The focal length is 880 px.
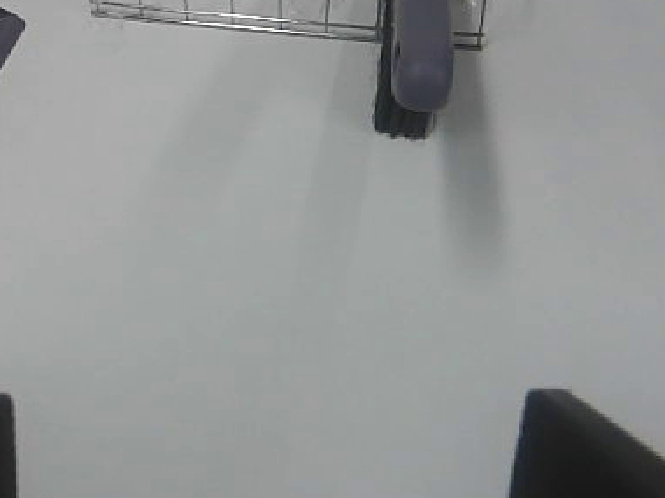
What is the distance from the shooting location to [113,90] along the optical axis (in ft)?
1.960

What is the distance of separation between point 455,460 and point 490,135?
23.8cm

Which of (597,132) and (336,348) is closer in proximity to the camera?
(336,348)

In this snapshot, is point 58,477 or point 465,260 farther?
point 465,260

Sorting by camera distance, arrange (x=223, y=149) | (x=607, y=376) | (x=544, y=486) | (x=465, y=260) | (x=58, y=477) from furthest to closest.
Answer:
(x=223, y=149)
(x=465, y=260)
(x=607, y=376)
(x=58, y=477)
(x=544, y=486)

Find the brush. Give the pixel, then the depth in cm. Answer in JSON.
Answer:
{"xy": [420, 0], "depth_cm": 43.9}

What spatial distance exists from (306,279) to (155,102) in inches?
7.50

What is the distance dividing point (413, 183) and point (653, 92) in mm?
190

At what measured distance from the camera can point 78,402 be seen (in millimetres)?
424

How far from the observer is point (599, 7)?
0.680 metres

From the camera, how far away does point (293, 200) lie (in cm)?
52.6

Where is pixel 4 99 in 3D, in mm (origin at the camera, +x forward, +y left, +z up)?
(586, 225, 103)

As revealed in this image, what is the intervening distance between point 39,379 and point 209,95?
0.804ft

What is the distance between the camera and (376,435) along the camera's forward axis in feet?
1.375

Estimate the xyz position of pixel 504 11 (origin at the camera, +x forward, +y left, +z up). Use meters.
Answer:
(0.675, -0.130, 0.180)

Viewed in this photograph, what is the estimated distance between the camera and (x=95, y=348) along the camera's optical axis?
44.6cm

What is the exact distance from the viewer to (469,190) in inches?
21.13

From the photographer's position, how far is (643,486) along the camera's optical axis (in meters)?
0.094
